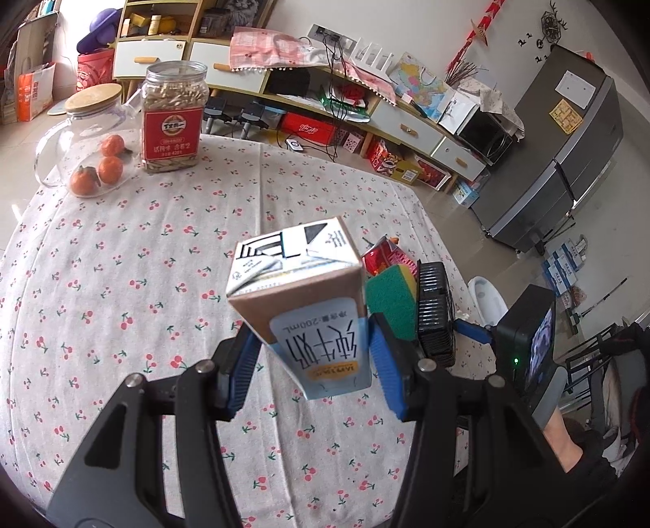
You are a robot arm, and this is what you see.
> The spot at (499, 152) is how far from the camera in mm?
1237 millimetres
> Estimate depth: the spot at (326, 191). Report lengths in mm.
421 millimetres
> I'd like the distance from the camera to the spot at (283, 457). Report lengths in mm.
163 millimetres
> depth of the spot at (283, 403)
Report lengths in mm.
197 millimetres
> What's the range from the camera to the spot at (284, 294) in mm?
85 millimetres
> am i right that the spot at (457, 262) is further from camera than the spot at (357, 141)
No
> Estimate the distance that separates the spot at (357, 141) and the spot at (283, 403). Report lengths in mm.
1377 millimetres
